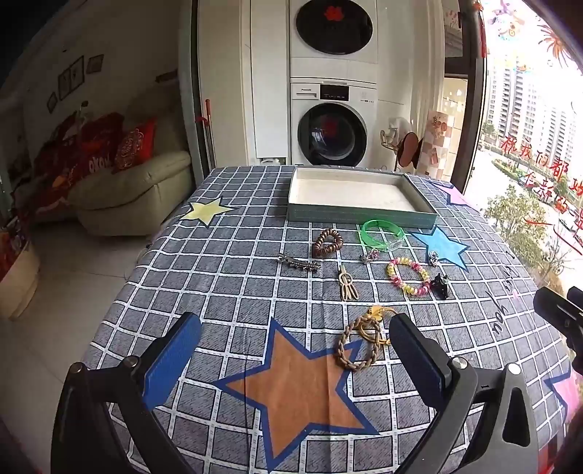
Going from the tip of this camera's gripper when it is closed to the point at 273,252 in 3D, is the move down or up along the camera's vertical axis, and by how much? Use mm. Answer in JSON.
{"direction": "up", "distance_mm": 30}

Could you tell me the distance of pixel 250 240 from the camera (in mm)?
364

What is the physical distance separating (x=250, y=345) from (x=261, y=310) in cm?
4.7

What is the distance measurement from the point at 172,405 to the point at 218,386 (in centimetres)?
5.5

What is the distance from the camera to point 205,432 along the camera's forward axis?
143 mm

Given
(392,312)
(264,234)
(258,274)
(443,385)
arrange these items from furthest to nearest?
(264,234)
(258,274)
(392,312)
(443,385)

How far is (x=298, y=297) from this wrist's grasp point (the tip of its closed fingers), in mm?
144

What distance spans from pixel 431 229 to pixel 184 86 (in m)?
1.436

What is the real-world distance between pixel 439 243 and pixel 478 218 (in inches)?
9.06

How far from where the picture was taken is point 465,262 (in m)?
0.313

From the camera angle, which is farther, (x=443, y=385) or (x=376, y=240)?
(x=376, y=240)

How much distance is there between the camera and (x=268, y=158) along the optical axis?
62.75 inches

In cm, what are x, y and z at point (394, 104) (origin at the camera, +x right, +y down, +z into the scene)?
(74.6, -107.6, 129.9)

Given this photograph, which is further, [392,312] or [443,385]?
[392,312]

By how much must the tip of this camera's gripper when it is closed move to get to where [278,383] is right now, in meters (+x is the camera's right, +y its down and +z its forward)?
(-0.015, 0.095, 0.059)

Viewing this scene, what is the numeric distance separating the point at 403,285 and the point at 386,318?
5.7 cm

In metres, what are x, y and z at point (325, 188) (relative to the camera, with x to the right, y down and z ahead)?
(0.073, -0.141, 0.510)

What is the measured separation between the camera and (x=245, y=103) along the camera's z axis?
1.098 meters

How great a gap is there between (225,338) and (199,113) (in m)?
1.347

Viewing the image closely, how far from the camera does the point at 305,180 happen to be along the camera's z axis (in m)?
0.549

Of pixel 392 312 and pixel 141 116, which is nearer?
pixel 392 312

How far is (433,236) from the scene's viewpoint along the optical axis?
370mm

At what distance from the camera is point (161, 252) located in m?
0.342

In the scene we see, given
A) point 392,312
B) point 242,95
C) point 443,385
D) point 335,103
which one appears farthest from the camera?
point 335,103

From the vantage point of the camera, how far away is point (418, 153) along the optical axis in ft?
3.850

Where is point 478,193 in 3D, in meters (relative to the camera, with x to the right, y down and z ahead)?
(1.348, -0.408, 1.200)

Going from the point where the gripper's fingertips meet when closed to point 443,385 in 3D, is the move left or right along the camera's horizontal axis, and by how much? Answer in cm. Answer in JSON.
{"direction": "right", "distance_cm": 5.3}
